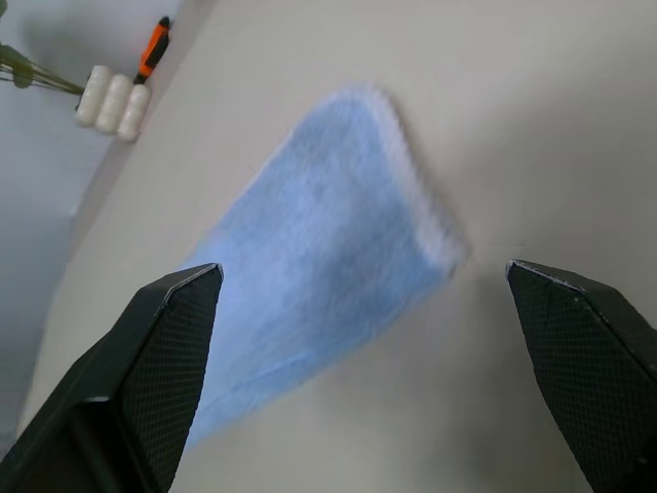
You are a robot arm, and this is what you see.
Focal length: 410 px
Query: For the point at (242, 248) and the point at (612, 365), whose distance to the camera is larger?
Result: the point at (242, 248)
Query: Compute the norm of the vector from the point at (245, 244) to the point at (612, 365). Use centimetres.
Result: 18.7 cm
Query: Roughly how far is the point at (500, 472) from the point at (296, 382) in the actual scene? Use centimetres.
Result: 8.9 cm
